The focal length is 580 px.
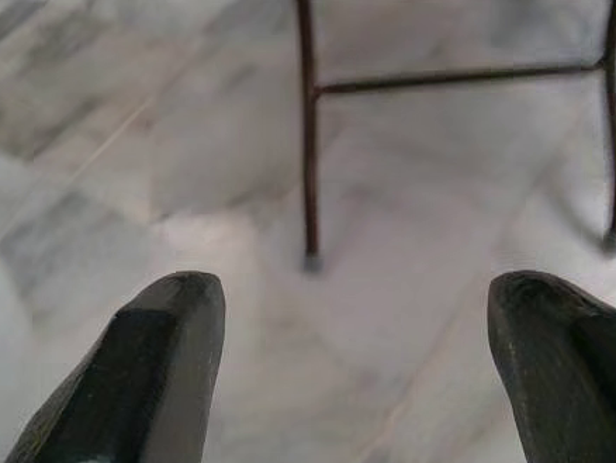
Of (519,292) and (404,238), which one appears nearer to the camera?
(519,292)

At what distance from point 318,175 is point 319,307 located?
20.4 centimetres

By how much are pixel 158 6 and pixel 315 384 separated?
0.731m

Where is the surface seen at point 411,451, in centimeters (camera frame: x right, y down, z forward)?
(12.7, 27.1, 68.7)

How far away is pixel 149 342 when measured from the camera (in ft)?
0.225

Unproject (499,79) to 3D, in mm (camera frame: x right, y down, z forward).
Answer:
(247, -196, 732)

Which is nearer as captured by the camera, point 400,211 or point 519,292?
point 519,292

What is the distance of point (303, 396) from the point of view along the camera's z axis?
0.742 m

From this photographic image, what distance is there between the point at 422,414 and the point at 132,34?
2.621ft

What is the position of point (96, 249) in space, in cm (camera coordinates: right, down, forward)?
(-32.0, 2.8, 85.8)

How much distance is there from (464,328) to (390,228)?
0.176 metres

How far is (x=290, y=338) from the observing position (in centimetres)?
78.0

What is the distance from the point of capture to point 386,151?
86.6 centimetres

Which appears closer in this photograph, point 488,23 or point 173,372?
point 173,372

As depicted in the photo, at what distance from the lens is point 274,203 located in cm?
85.4

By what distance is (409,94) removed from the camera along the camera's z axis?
898 millimetres

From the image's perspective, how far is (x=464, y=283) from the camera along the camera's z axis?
2.562 feet

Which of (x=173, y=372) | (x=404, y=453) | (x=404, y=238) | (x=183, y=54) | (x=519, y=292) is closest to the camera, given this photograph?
(x=173, y=372)

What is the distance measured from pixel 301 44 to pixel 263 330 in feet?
1.260

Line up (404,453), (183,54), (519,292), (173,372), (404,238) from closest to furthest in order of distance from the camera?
(173,372) < (519,292) < (404,453) < (404,238) < (183,54)

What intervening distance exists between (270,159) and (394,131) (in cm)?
19.6

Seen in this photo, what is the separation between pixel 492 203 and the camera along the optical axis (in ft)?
2.696

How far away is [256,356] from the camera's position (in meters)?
0.775
